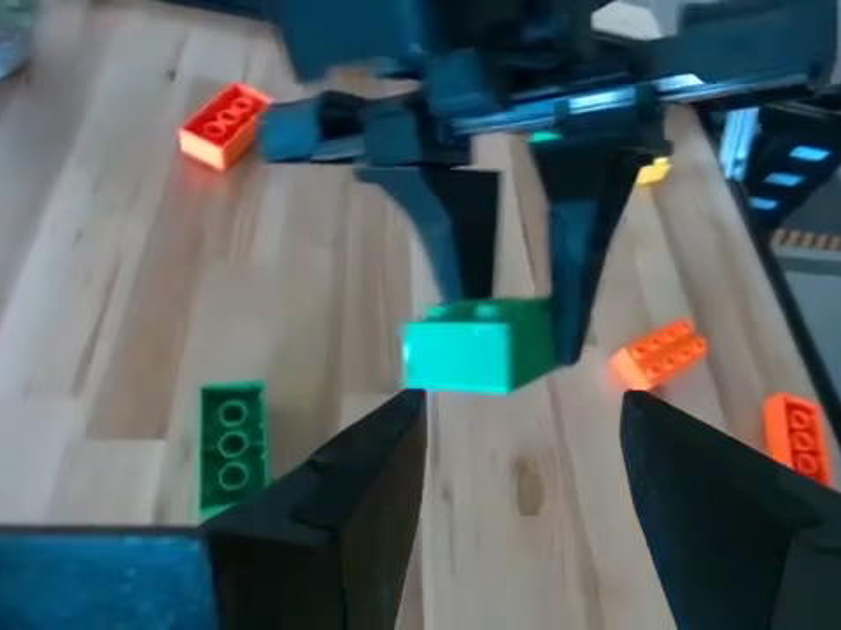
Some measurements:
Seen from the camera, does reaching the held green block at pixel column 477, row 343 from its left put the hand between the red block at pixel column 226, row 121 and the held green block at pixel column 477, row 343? yes
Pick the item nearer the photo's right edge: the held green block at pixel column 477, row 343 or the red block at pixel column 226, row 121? the held green block
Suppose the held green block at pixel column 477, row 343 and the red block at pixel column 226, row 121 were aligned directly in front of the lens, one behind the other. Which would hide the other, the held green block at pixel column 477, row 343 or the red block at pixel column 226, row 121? the held green block
